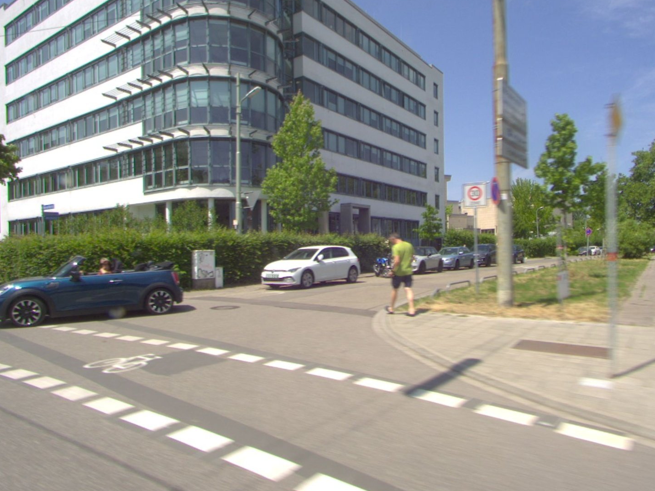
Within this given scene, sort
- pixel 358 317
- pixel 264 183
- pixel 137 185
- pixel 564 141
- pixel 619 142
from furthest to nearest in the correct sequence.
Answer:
1. pixel 137 185
2. pixel 264 183
3. pixel 564 141
4. pixel 358 317
5. pixel 619 142

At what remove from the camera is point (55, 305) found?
943cm

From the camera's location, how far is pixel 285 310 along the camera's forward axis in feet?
34.8

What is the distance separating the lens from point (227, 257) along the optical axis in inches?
666

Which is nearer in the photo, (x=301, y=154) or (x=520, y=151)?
(x=520, y=151)

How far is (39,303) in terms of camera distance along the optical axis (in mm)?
9294

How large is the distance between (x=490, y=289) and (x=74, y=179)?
2926cm

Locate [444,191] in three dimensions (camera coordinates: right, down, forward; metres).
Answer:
(13.84, -6.18, 52.76)

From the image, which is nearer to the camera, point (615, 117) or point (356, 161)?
point (615, 117)

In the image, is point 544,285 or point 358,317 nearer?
point 358,317

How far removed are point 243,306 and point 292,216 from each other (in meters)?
12.1

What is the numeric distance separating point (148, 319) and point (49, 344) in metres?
2.49

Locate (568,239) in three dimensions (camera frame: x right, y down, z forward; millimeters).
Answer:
(9297, -230, 16981)

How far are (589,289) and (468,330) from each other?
24.3 feet

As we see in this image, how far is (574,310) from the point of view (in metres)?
8.58

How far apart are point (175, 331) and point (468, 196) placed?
27.5 ft

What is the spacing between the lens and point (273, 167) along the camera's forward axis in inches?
928

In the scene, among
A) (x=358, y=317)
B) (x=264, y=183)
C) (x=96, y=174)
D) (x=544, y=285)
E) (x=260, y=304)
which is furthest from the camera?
(x=96, y=174)

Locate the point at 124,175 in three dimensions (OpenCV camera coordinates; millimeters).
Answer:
(-12257, -4056, 27493)

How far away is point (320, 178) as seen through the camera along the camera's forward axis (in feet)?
73.0

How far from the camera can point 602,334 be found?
697 cm

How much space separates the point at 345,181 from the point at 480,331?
29608 mm

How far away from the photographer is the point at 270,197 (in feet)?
74.2
